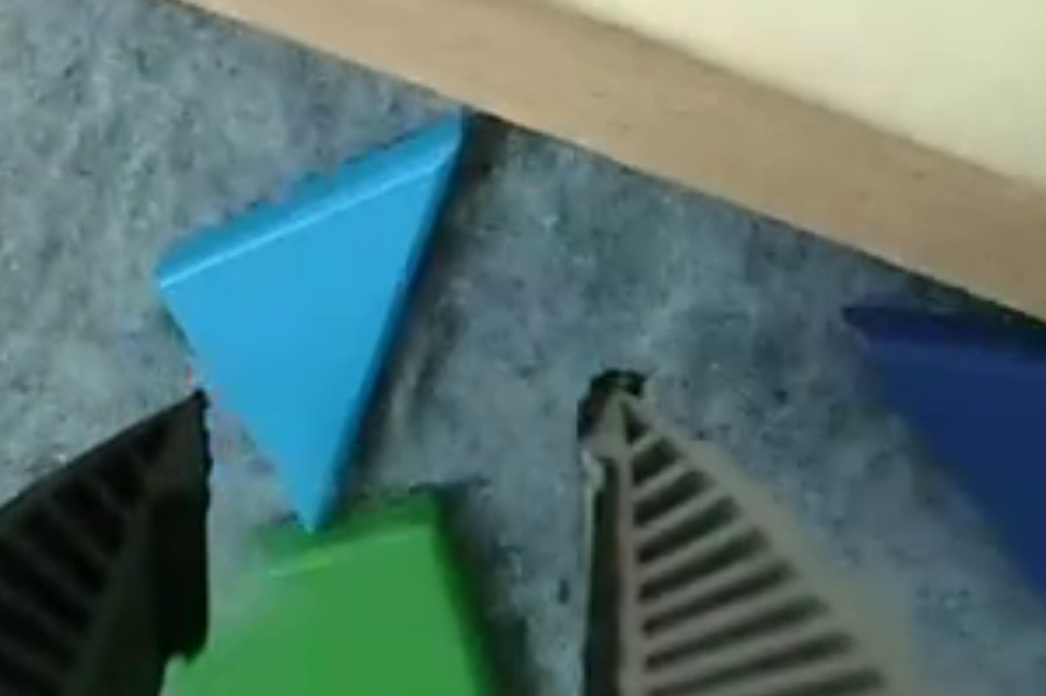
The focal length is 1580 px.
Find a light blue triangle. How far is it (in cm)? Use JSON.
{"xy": [316, 295], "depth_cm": 15.5}
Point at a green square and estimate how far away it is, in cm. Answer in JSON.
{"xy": [341, 666], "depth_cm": 17.0}
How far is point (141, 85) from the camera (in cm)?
15.7
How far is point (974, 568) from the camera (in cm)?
17.0
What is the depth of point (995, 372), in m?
0.153
